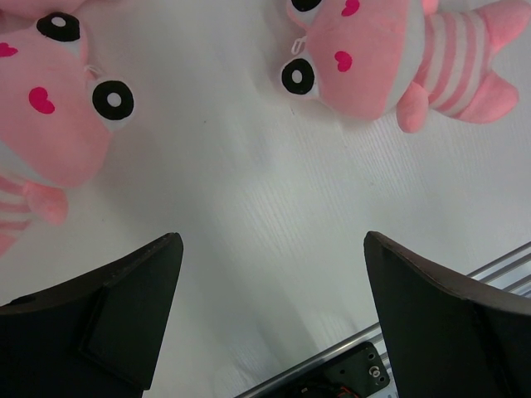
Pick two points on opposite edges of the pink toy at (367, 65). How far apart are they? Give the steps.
Real size ≈ 17.5 cm
Edges: (284, 65), (489, 65)
Size in pixels = 489 - 284 = 205 px
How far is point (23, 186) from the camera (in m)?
0.245
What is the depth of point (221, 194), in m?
0.329
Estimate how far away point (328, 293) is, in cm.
37.6
